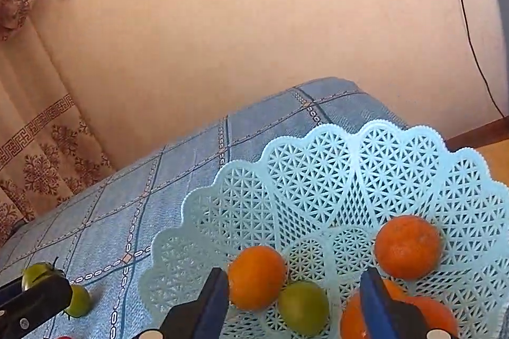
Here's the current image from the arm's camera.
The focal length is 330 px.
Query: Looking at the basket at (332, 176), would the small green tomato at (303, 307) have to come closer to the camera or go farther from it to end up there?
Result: Farther.
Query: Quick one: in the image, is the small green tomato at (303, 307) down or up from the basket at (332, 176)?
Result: Down.
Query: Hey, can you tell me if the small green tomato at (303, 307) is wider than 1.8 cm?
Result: Yes.
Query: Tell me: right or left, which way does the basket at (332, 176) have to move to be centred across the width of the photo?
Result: Left.
